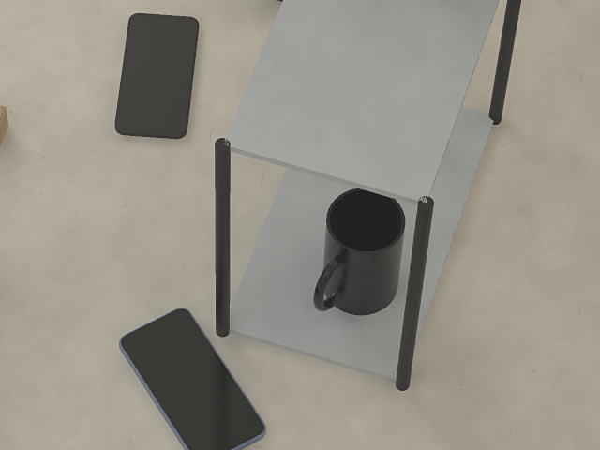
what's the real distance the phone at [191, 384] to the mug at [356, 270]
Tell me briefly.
~0.19 m
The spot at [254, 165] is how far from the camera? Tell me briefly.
Roughly 2.44 m from the viewpoint.
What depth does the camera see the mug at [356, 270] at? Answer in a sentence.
That's 2.27 m.
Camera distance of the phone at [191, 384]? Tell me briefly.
Close to 2.29 m.
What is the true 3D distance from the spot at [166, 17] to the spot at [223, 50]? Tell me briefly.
Around 0.07 m.
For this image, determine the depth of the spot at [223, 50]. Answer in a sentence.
It's 2.51 m away.
